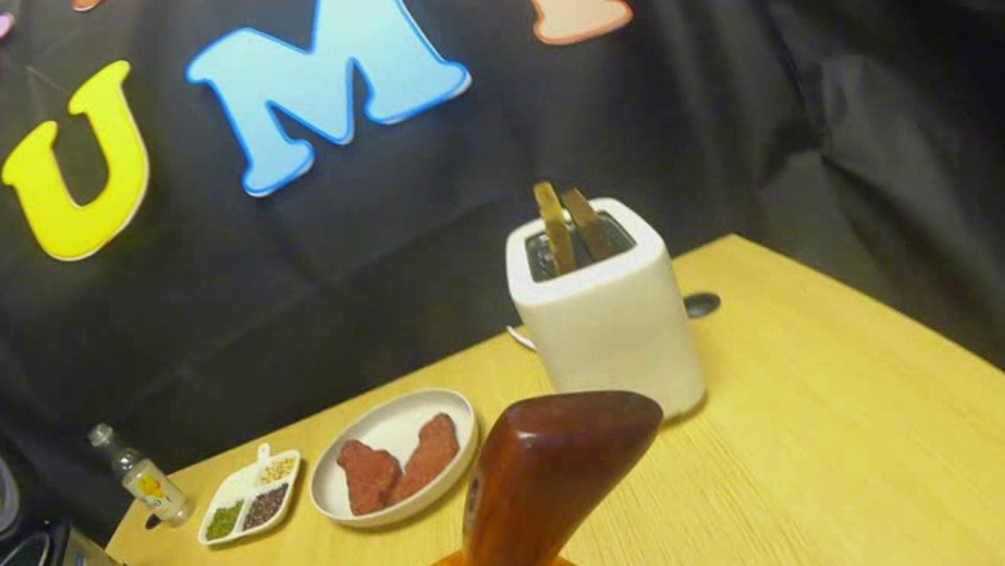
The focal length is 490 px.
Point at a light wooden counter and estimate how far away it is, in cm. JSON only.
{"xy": [898, 477], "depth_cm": 23.1}
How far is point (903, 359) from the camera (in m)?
0.309
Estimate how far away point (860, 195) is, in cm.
57.3
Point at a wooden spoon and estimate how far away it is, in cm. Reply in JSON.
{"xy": [540, 491], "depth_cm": 7.7}
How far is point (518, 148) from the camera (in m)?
0.657
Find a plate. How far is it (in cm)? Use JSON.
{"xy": [392, 460], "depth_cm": 49.1}
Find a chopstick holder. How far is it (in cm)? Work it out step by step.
Location: (612, 313)
Edges: (530, 346), (682, 293)
Size in pixels = √((682 - 530)² + (346 - 293)²) = 161 px
True size ≈ 11.8 cm
Distance = focal length · true size / size in pixels = 490 · 11.8 / 161 = 35.9 cm
